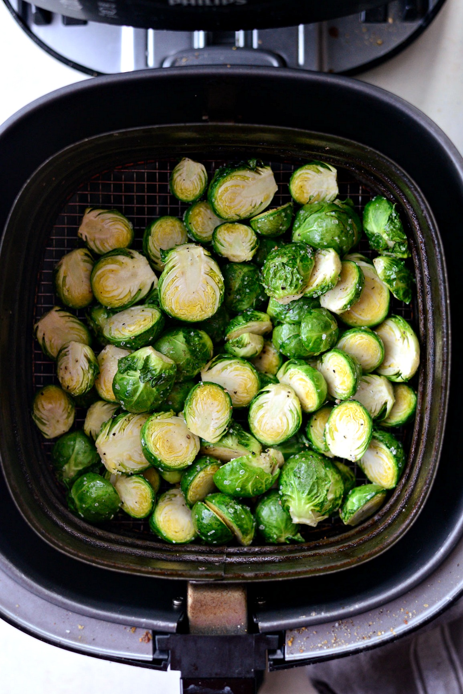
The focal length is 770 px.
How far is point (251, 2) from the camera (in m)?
0.352
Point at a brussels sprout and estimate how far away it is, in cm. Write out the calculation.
Location: (191, 284)
Edges: (189, 244), (193, 322)
Apparent size = √((193 − 189)² + (322 − 244)²) = 78 px
Actual size ≈ 4.1 cm
Distance = focal length × actual size ÷ apparent size = 770 × 4.1 ÷ 78 = 40.5 cm
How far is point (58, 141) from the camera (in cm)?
39.1
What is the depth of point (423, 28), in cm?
42.6
